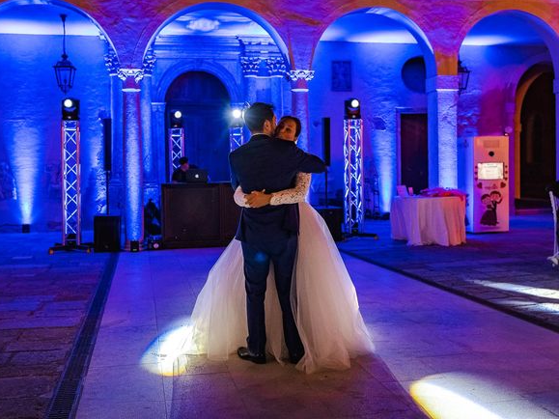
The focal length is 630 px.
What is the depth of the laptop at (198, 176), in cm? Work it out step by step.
Opposite edges: (186, 175), (207, 175)
Real span ≈ 35.7 cm
Apparent span = 207 - 186 = 21 px
Distance from the camera = focal length * real span / apparent span = 630 * 35.7 / 21 = 1071.0 cm
